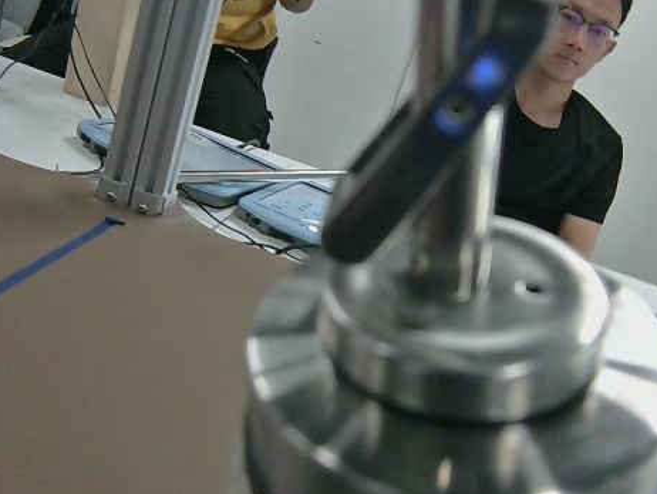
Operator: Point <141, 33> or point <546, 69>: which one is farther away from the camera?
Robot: point <546, 69>
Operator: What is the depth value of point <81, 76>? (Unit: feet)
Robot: approximately 4.2 feet
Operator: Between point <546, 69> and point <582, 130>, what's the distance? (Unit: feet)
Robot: approximately 0.5 feet
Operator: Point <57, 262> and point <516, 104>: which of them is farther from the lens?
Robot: point <516, 104>
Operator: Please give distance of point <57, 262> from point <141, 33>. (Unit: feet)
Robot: approximately 0.7 feet
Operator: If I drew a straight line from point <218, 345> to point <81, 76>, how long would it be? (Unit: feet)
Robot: approximately 3.2 feet
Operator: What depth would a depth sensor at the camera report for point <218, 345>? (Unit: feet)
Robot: approximately 1.6 feet
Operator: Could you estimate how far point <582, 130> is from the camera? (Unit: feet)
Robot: approximately 4.5 feet
